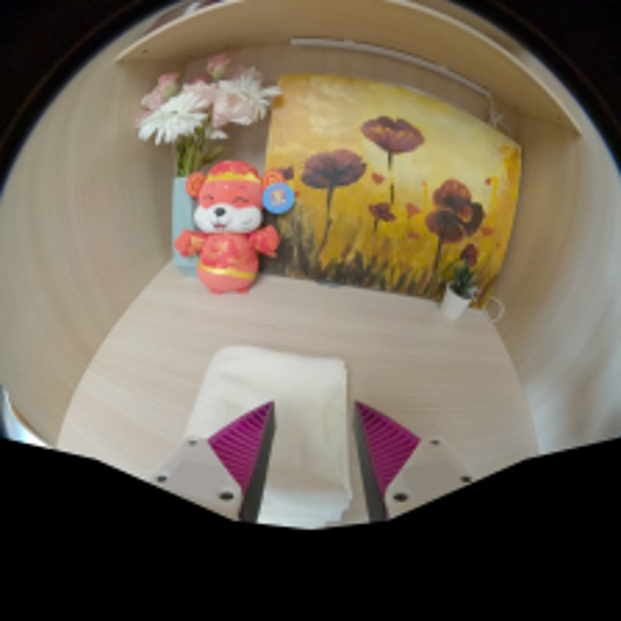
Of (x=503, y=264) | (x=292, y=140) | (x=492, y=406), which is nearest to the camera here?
(x=492, y=406)

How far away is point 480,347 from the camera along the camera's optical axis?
0.357 m

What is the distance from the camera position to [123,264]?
1.076 feet

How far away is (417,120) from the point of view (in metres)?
0.276

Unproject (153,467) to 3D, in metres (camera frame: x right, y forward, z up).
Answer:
(-0.172, 0.176, -0.172)

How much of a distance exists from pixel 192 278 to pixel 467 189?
0.544 m

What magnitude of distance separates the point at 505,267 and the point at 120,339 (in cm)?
73.7

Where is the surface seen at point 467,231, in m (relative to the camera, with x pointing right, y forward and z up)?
(0.289, 0.363, 0.145)

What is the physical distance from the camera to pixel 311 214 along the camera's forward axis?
388mm

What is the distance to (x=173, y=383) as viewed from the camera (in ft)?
0.866

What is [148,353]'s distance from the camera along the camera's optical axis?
0.957 feet

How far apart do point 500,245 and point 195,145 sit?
1.923 ft

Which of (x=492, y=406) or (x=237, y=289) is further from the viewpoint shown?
(x=237, y=289)

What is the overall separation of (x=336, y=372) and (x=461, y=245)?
0.332 metres

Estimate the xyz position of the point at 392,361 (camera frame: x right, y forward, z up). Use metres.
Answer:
(0.115, 0.326, -0.074)

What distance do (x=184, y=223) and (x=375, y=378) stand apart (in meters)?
0.389

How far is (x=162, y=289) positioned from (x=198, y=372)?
0.721 ft

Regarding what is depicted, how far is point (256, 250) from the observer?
1.276 feet

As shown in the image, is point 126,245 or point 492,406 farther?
point 126,245

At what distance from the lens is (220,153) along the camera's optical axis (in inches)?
13.55

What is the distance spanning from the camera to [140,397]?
0.779ft

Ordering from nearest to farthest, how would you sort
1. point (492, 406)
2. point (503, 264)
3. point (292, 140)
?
point (492, 406) < point (292, 140) < point (503, 264)

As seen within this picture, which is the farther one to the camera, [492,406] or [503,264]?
[503,264]
